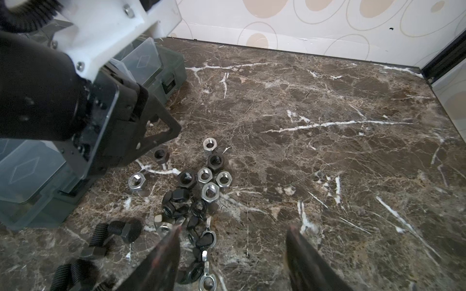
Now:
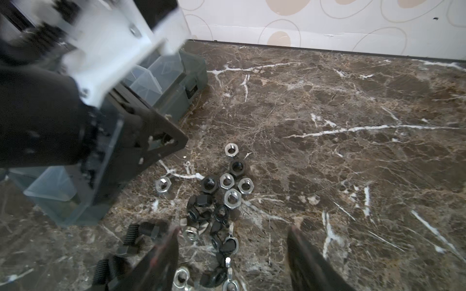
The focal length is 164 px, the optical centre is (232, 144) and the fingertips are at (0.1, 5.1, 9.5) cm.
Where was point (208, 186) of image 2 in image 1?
[185, 181]
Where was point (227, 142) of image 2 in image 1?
[205, 137]
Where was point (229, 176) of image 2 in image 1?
[207, 170]
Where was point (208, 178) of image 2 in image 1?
[185, 172]
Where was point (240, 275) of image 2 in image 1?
[218, 268]
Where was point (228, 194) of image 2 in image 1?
[206, 188]
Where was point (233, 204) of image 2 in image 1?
[211, 198]
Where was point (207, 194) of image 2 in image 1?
[184, 189]
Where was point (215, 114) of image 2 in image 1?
[193, 109]
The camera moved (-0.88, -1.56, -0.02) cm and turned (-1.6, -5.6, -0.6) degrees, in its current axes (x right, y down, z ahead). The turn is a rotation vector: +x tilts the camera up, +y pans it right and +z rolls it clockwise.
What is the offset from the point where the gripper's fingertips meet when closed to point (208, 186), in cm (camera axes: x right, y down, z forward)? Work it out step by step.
Match in image 1: (185, 181)
Lens distortion: small
Corrected for the turn = (185, 181) rotated by (1.6, 5.6, 0.6) degrees = (202, 175)
Shift in y = 175 - 186 = -11 px
Pixels from centre = 175 - 144 = 31 px
Depth = (focal length × move down - pixels from centre × move ahead) / shift = (164 × (-1.56) - 31 × (-0.02)) / (-11) = (-255.84 - (-0.62)) / (-11) = -255.22 / (-11) = 23.2 cm
Right of the camera ≈ -3.3 cm
Down from the camera ≈ 5.6 cm
Offset = (right, down, depth) - fingertips = (-3.3, 5.6, 23.2) - (0.1, 5.1, 9.5) = (-3.4, 0.5, 13.7) cm
Between the fingers? no
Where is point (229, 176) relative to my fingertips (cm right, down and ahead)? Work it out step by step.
Match in image 1: (207, 170)
Lens distortion: small
Corrected for the turn = (207, 170) rotated by (1.6, 5.6, 0.6) degrees = (223, 165)
Shift in y = 165 - 176 = -11 px
Pixels from centre = 165 - 144 = 21 px
Depth = (focal length × move down - pixels from centre × move ahead) / shift = (164 × (-1.56) - 21 × (-0.02)) / (-11) = (-255.84 - (-0.42)) / (-11) = -255.42 / (-11) = 23.2 cm
Right of the camera ≈ -0.3 cm
Down from the camera ≈ 4.2 cm
Offset = (right, down, depth) - fingertips = (-0.3, 4.2, 23.2) - (0.1, 5.1, 9.5) = (-0.4, -0.9, 13.7) cm
Between the fingers? no
